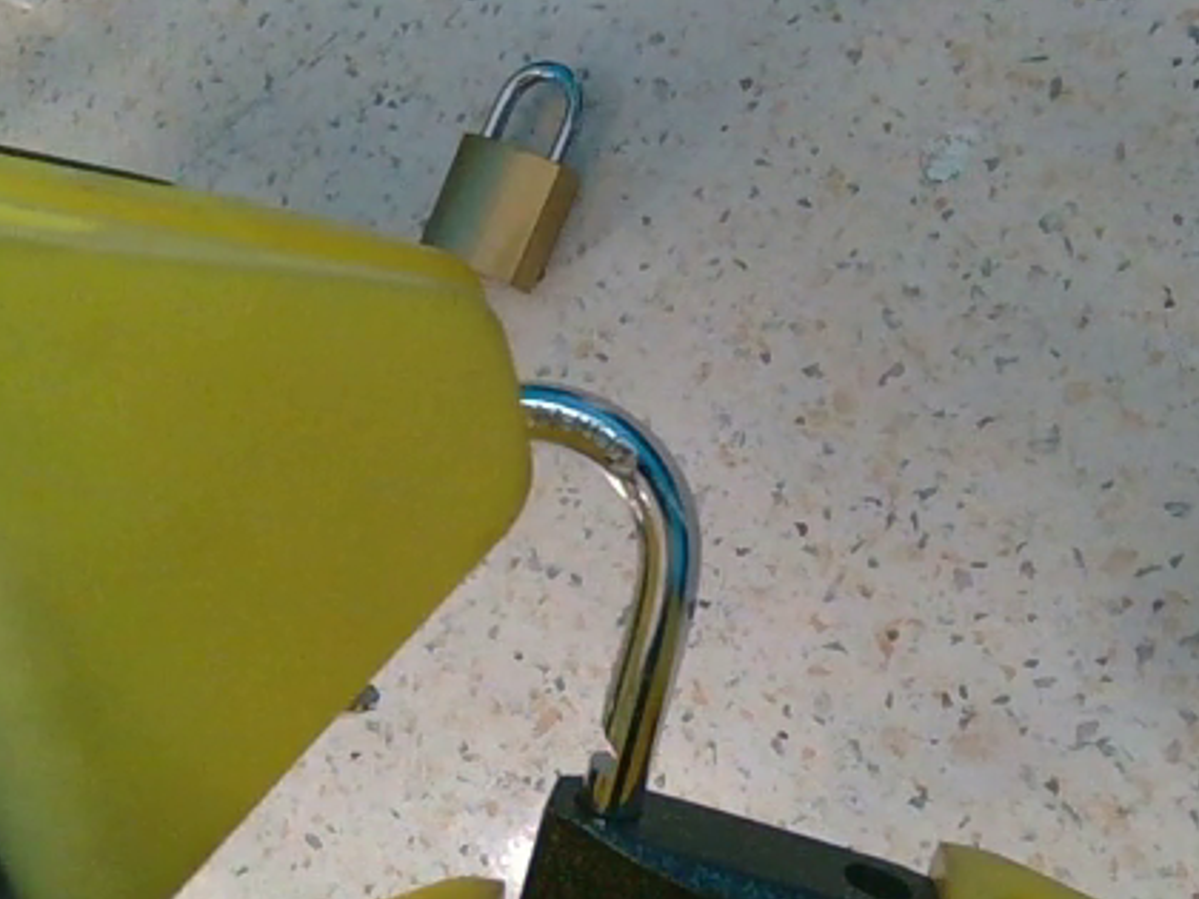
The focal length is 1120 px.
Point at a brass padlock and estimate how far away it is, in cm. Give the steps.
Location: (509, 181)
Edge pixels: (462, 144), (577, 193)
Size in the image = sqrt((577 - 462)^2 + (193 - 144)^2) = 125 px
Actual size ≈ 2.4 cm
Depth = focal length * actual size / size in the image = 1120 * 2.4 / 125 = 21.5 cm
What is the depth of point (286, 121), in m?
0.245
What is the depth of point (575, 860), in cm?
8.5
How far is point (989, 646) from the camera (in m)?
0.173
